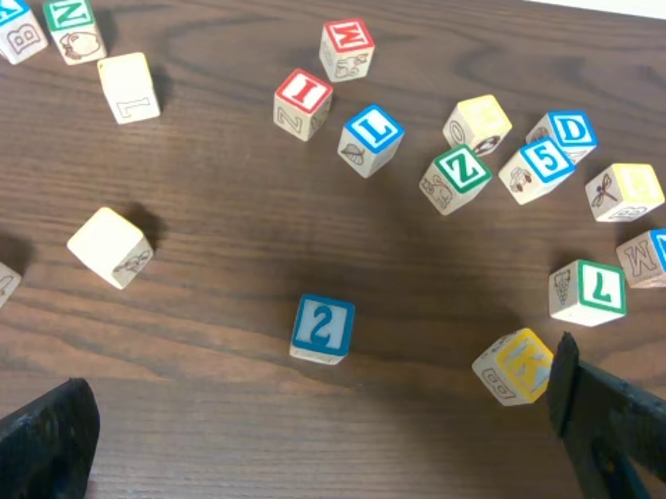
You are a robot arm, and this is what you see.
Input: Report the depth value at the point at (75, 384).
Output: about 8.6cm
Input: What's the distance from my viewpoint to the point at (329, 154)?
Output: about 31.9cm
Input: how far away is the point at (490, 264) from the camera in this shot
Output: about 30.5cm
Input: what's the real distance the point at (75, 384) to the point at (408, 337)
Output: about 21.6cm
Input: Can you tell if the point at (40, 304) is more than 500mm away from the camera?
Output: no
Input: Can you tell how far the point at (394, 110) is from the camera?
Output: about 34.4cm
